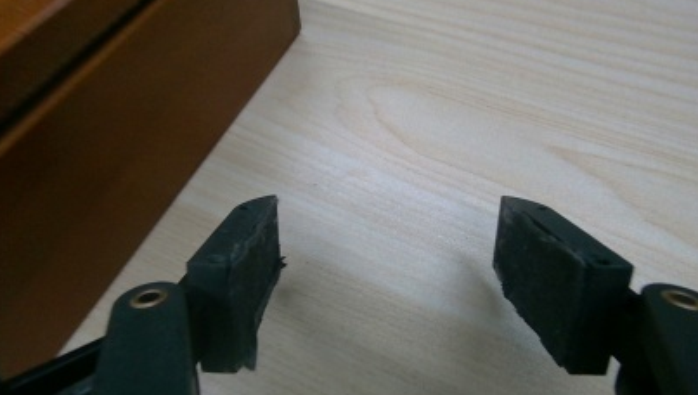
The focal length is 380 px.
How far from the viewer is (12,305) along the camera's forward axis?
8.5 centimetres

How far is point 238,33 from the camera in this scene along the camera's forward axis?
0.124 m

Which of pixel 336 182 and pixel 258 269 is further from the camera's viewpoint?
pixel 336 182

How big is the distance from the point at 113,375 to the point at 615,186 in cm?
14.4

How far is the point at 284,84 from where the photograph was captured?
149 mm

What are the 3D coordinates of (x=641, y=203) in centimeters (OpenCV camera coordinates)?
(9.5, 0.2, 12.0)

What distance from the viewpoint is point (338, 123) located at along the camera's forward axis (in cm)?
13.9

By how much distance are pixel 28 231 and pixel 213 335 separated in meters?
0.052

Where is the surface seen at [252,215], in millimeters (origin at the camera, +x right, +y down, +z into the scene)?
(-21, 4, 83)

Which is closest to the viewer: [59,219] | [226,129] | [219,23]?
[59,219]

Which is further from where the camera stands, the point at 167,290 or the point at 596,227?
the point at 596,227

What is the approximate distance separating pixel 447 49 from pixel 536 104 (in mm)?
43

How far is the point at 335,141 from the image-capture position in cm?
13.5

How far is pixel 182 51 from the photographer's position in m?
0.105

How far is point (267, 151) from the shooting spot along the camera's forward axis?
134 millimetres

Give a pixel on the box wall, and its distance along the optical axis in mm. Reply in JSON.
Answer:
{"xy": [118, 144], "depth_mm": 96}

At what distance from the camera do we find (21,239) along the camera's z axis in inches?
3.21

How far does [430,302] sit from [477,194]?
4.0 centimetres
